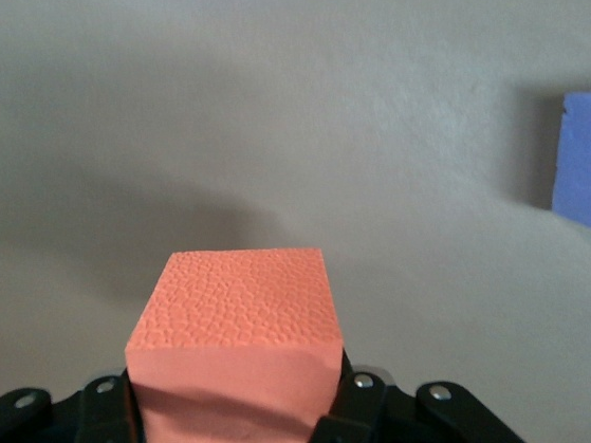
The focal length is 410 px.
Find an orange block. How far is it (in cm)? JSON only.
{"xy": [235, 345], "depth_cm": 10.7}
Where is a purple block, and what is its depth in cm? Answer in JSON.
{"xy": [580, 186], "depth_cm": 19.8}
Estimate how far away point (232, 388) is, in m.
0.11
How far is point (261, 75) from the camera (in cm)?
20.6
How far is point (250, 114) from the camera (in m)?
0.21
